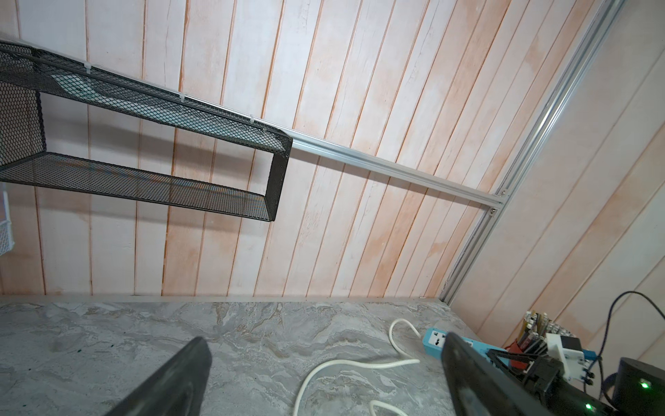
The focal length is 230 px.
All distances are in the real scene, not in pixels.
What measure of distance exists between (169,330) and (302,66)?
523 mm

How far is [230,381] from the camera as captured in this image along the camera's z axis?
391mm

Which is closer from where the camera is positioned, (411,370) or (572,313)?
(411,370)

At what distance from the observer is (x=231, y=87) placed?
0.402 meters

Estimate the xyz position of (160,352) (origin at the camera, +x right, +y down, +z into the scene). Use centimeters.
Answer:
(-28.4, 22.2, 39.7)

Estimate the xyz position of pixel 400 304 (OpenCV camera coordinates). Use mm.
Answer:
(233, 269, 731)

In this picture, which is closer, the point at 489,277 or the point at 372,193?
the point at 372,193

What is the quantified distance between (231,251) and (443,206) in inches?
24.06

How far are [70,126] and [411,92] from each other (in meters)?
0.625

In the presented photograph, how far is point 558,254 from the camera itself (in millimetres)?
629

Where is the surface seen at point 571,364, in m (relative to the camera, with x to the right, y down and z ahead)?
(0.414, 0.238, 0.392)

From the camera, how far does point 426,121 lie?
58.5cm

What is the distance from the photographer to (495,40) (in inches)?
21.89

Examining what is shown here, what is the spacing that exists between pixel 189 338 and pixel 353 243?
16.42 inches

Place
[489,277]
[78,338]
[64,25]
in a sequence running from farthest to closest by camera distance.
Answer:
[489,277], [78,338], [64,25]

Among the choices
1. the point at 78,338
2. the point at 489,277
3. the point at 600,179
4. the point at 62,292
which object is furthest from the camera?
the point at 489,277

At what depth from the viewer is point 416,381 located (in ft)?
1.657

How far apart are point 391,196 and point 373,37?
1.123ft

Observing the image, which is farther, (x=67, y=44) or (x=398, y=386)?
(x=398, y=386)

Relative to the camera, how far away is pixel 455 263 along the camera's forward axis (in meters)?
0.838

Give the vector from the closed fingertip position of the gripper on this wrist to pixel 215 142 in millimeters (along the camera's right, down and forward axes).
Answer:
(-205, -172, 333)

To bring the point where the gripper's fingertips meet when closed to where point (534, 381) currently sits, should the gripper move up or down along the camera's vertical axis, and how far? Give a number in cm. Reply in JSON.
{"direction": "down", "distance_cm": 20.3}

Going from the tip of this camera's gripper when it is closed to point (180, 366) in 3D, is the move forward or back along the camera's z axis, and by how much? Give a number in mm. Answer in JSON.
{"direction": "back", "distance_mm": 20}

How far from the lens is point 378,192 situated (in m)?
0.615

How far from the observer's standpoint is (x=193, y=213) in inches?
18.07

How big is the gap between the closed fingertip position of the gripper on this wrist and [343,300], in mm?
599

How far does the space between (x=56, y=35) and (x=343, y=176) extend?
0.489m
